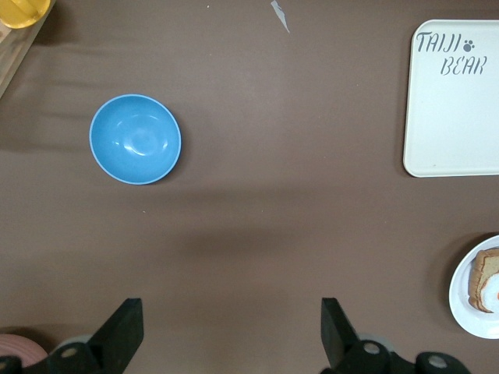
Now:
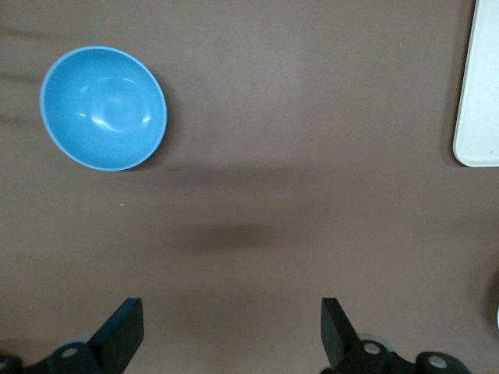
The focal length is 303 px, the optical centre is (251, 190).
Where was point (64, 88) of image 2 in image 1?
[105, 123]
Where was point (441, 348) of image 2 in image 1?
[408, 330]
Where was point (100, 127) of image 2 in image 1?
[129, 152]
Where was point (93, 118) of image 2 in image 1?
[125, 145]
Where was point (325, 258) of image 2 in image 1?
[307, 253]
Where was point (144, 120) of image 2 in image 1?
[163, 146]
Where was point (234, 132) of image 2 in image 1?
[231, 154]
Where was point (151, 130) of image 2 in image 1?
[169, 153]
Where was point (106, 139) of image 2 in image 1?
[134, 160]
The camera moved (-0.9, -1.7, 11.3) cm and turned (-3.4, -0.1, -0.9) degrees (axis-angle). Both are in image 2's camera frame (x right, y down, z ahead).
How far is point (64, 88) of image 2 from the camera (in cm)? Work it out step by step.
Match in image 1: (105, 123)
Lens distortion: small
With the camera's turn undone = (105, 123) rotated by (3.4, 0.1, 0.9) degrees = (105, 102)
Shift in x = 105 − 64 = 41 px
Pixels from centre = 105 − 251 = -146 px
Depth = (focal length × move right − pixels from centre × move ahead) ÷ shift = (303 × (-0.9) − (-146) × 11.3) ÷ 41 = (-272.7 − (-1649.8)) ÷ 41 = 1377.1 ÷ 41 = 33.6 cm
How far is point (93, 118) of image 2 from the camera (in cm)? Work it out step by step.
Match in image 1: (125, 145)
Lens distortion: small
With the camera's turn undone = (125, 145) rotated by (3.4, 0.1, 0.9) degrees = (125, 124)
Shift in x = 125 − 93 = 32 px
Pixels from centre = 125 − 251 = -126 px
Depth = (focal length × move right − pixels from centre × move ahead) ÷ shift = (303 × (-0.9) − (-126) × 11.3) ÷ 32 = (-272.7 − (-1423.8)) ÷ 32 = 1151.1 ÷ 32 = 36.0 cm
